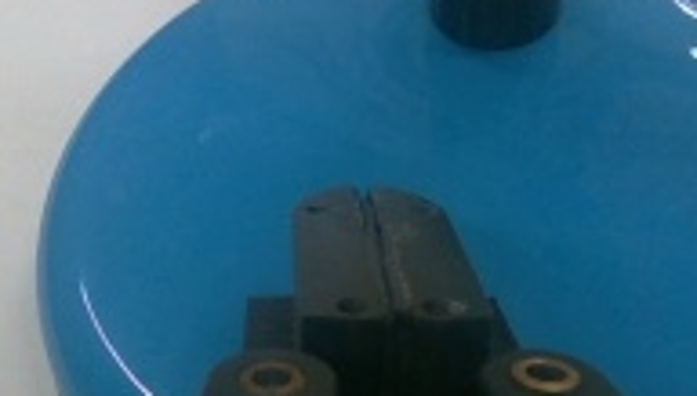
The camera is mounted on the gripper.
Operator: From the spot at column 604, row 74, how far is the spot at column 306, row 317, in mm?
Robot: around 86 mm
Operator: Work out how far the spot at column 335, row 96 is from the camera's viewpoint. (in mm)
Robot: around 141 mm
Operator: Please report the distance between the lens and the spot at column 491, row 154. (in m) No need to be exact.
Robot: around 0.13 m
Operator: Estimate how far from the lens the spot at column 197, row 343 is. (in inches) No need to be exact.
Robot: around 5 in
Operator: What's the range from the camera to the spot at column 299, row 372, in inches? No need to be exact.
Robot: around 3 in
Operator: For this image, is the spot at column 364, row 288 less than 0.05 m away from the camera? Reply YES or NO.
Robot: NO
